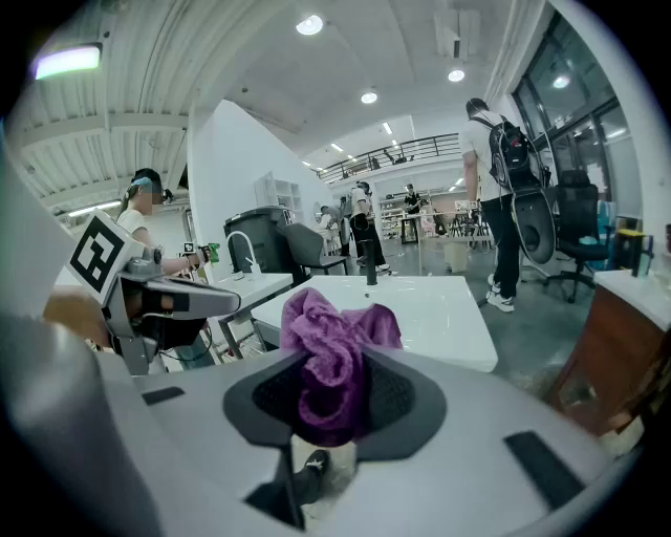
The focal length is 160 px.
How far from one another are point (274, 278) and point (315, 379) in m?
0.837

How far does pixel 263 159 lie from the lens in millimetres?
2268

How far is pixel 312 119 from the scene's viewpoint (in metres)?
3.815

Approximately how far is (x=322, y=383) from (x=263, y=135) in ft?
11.559

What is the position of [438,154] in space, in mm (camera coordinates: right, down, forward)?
(2994, -3240, 3581)

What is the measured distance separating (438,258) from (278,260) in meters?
2.293

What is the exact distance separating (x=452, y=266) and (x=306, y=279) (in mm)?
1676

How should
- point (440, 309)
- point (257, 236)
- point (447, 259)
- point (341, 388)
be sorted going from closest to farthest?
point (341, 388) → point (440, 309) → point (257, 236) → point (447, 259)

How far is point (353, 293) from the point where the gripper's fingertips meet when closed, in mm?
479

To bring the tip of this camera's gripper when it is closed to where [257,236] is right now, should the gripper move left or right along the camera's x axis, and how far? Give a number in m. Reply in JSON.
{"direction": "left", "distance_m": 0.667}

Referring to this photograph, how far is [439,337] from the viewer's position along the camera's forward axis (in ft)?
0.925

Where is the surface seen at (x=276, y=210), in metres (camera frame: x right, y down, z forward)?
(-0.535, -0.490, 1.314)

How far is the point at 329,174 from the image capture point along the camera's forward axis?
500.5cm

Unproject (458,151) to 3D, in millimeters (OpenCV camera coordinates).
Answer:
(3518, -3277, 3267)

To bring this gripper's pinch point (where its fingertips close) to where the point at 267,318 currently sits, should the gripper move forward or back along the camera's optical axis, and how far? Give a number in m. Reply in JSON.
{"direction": "forward", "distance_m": 0.374}

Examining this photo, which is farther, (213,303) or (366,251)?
(366,251)

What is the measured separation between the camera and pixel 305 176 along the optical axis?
3.277m

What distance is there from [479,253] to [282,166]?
12.587 ft

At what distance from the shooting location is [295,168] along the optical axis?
118.21 inches

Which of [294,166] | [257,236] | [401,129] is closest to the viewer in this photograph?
[257,236]

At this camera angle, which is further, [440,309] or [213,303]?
[440,309]

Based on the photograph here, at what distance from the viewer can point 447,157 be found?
3.473 m

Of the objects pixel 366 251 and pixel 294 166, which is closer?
pixel 366 251

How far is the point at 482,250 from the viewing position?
2.155 metres

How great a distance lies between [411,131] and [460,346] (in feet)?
19.299

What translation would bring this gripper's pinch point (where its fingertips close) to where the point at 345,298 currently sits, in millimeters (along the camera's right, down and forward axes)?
(40, 66, 454)

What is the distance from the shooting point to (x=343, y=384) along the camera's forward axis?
0.087m
